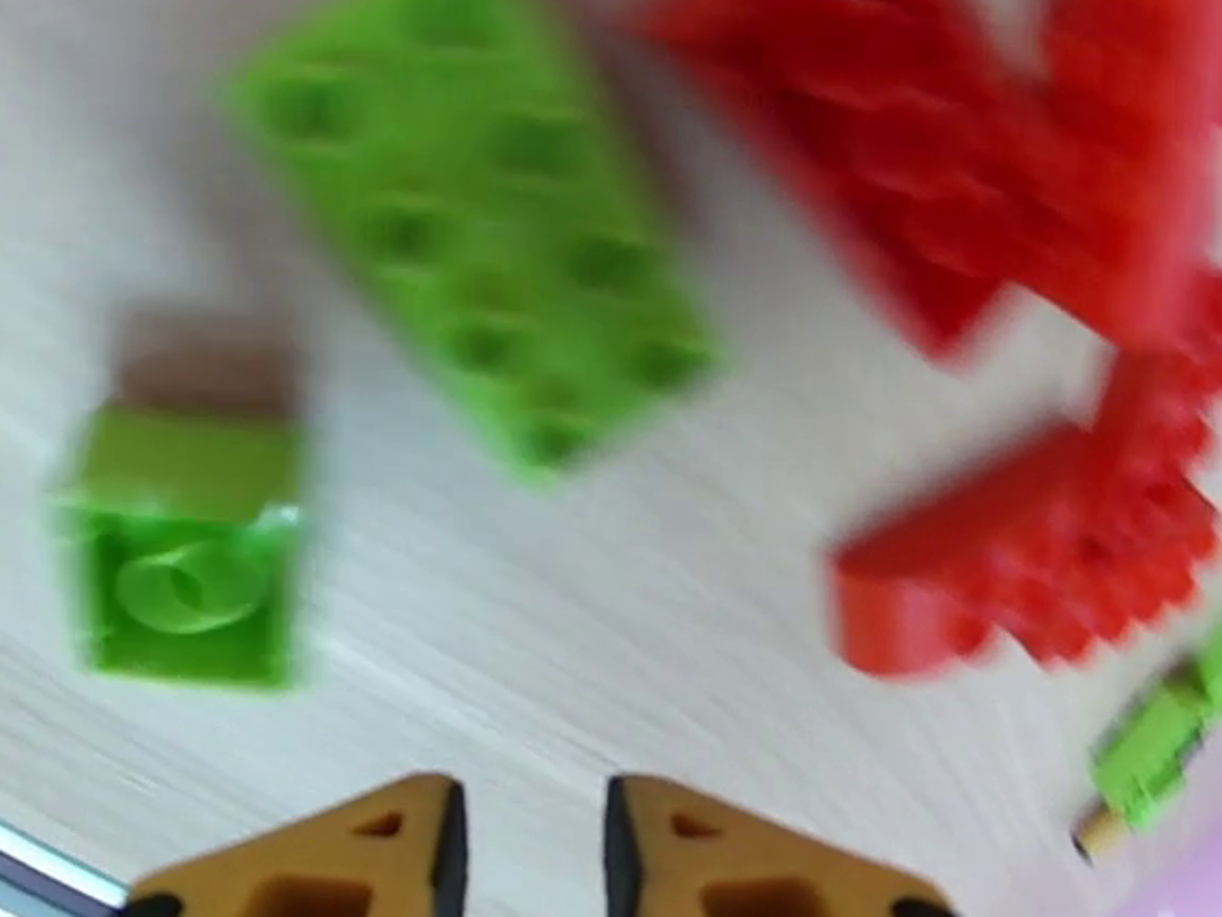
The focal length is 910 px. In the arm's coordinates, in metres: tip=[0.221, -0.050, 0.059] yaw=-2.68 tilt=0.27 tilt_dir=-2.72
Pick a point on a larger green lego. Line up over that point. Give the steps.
Larger green lego: at (479, 190)
Where the gripper would land: (446, 516)
Error right in the picture: about 0.000 m
Error up in the picture: about 0.057 m
Picture right, in the arm's axes = (cos(yaw), sin(yaw)) = (cos(-2.68), sin(-2.68)) = (-0.895, -0.445)
Picture up, in the arm's axes = (-sin(yaw), cos(yaw)) = (0.445, -0.895)
Move = error right * picture right + error up * picture up = 0.000 * (-0.895, -0.445) + 0.057 * (0.445, -0.895) = (0.025, -0.051) m
New position = tip + move = (0.221, -0.050) + (0.025, -0.051) = (0.246, -0.101) m
Length of the move = sqrt(0.025^2 + (-0.051)^2) = 0.057 m
Lined up to begin with (within 0.02 m)? 0.057 >= 0.02, so no
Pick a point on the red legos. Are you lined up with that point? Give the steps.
Red legos: at (952, 166)
Where the gripper would land: (446, 516)
Error right in the picture: about 0.063 m
Error up in the picture: about 0.058 m
Picture right, in the arm's axes = (cos(yaw), sin(yaw)) = (cos(-2.68), sin(-2.68)) = (-0.895, -0.445)
Picture up, in the arm's axes = (-sin(yaw), cos(yaw)) = (0.445, -0.895)
Move = error right * picture right + error up * picture up = 0.063 * (-0.895, -0.445) + 0.058 * (0.445, -0.895) = (-0.031, -0.080) m
New position = tip + move = (0.221, -0.050) + (-0.031, -0.080) = (0.190, -0.130) m
Length of the move = sqrt((-0.031)^2 + (-0.080)^2) = 0.086 m
Lined up (within 0.02 m)? 0.086 >= 0.02, so no
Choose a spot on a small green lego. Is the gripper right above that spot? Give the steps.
Small green lego: at (187, 552)
Where the gripper would land: (446, 516)
Error right in the picture: about -0.036 m
Error up in the picture: about 0.017 m (measured in the arm's xy plane; from this camera angle, the point appears below the landing spot)
Picture right, in the arm's axes = (cos(yaw), sin(yaw)) = (cos(-2.68), sin(-2.68)) = (-0.895, -0.445)
Picture up, in the arm's axes = (-sin(yaw), cos(yaw)) = (0.445, -0.895)
Move = error right * picture right + error up * picture up = -0.036 * (-0.895, -0.445) + 0.017 * (0.445, -0.895) = (0.040, 0.001) m
New position = tip + move = (0.221, -0.050) + (0.040, 0.001) = (0.261, -0.049) m
Length of the move = sqrt(0.040^2 + 0.001^2) = 0.040 m
Lined up (within 0.02 m)? 0.040 >= 0.02, so no
